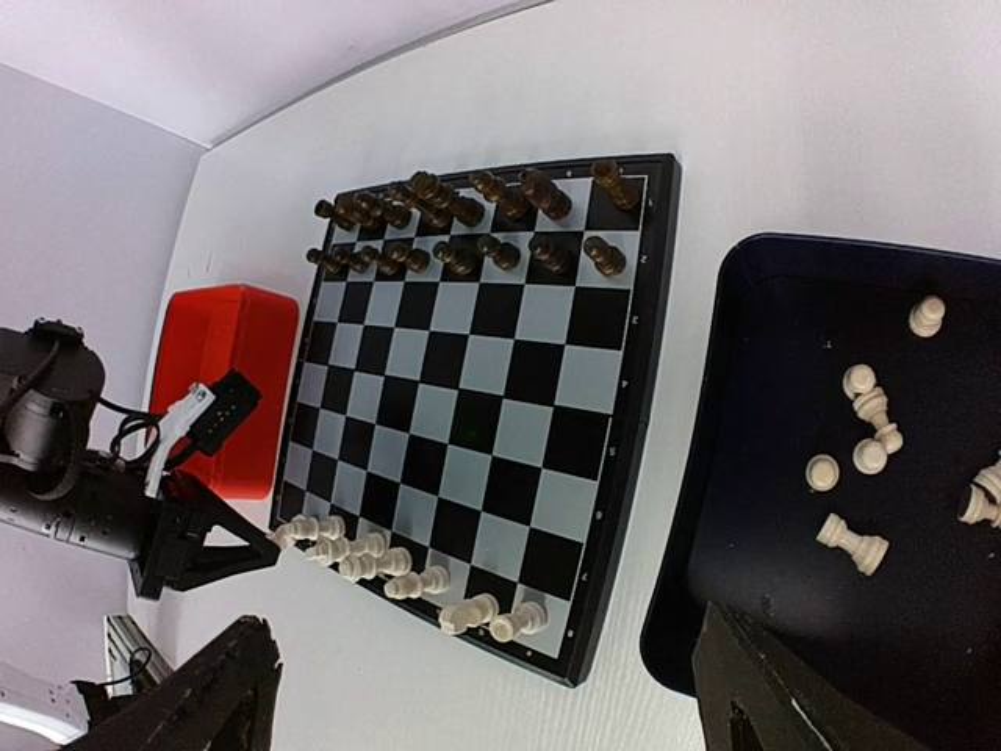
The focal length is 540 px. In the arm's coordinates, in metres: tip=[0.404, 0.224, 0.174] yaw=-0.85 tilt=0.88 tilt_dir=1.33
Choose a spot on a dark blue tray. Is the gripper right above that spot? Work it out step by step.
Dark blue tray: at (904, 640)
Where the gripper would land: (669, 564)
Gap right in the picture ≈ 0.101 m
Gap up in the picture ≈ -0.050 m
Picture right, in the arm's axes = (cos(yaw), sin(yaw)) = (cos(-0.85), sin(-0.85)) = (0.660, -0.751)
Picture up, in the arm's axes = (-sin(yaw), cos(yaw)) = (0.751, 0.660)
Move = gap right × picture right + gap up × picture up = 0.101 × (0.660, -0.751) + (-0.050) × (0.751, 0.660) = (0.029, -0.109) m
Target = tip + move = (0.404, 0.224) + (0.029, -0.109) = (0.433, 0.115) m
Distance to move = √(0.029² + (-0.109)²) = 0.113 m
Lined up (within 0.02 m)? 0.113 ≥ 0.02, so no
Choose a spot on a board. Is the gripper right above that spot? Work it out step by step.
Board: at (466, 413)
Where the gripper would land: (669, 564)
Gap right in the picture ≈ -0.123 m
Gap up in the picture ≈ 0.078 m
Picture right, in the arm's axes = (cos(yaw), sin(yaw)) = (cos(-0.85), sin(-0.85)) = (0.660, -0.751)
Picture up, in the arm's axes = (-sin(yaw), cos(yaw)) = (0.751, 0.660)
Move = gap right × picture right + gap up × picture up = -0.123 × (0.660, -0.751) + 0.078 × (0.751, 0.660) = (-0.023, 0.144) m
Target = tip + move = (0.404, 0.224) + (-0.023, 0.144) = (0.381, 0.368) m
Distance to move = √((-0.023)² + 0.144²) = 0.146 m
Lined up (within 0.02 m)? 0.146 ≥ 0.02, so no
